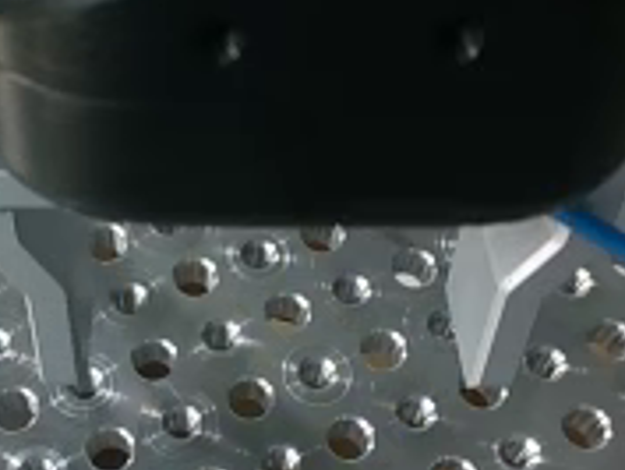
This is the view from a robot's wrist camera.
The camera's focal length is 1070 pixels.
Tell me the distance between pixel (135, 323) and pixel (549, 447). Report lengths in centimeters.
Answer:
8.2 cm
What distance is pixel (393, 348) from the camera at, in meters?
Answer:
0.214 m
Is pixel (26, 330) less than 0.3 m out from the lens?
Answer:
Yes
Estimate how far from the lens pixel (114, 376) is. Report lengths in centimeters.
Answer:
20.2 cm
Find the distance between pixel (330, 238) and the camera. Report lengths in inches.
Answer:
8.8 in
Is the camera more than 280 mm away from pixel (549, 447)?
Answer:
No
